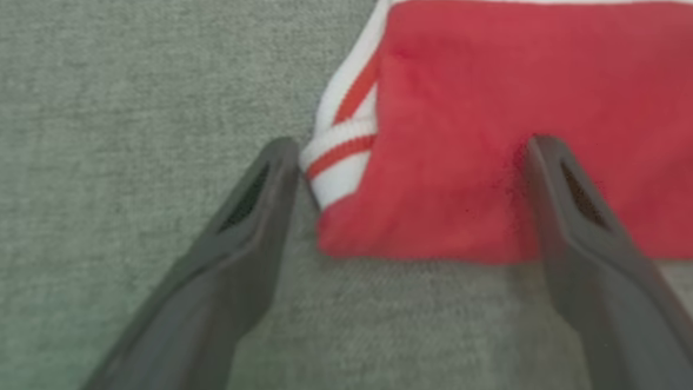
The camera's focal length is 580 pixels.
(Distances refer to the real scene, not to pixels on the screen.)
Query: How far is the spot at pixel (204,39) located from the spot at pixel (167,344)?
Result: 70 millimeters
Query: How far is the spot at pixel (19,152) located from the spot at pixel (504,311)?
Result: 92 millimeters
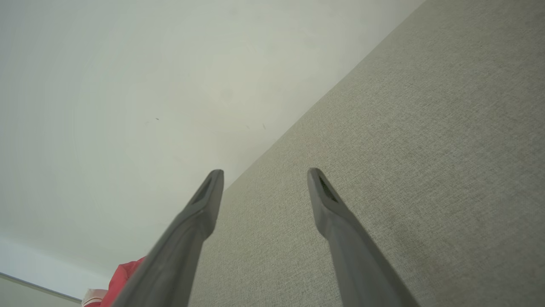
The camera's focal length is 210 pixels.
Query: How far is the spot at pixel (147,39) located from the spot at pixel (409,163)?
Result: 607 millimeters
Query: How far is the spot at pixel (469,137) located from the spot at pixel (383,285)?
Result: 175 millimeters
